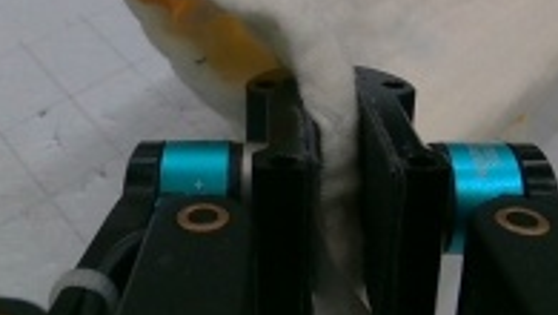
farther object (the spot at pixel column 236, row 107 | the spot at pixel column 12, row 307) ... The spot at pixel column 236, row 107
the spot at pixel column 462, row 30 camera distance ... 184 millimetres
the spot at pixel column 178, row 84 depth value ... 171 millimetres
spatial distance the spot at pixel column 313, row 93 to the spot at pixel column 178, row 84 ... 75 millimetres
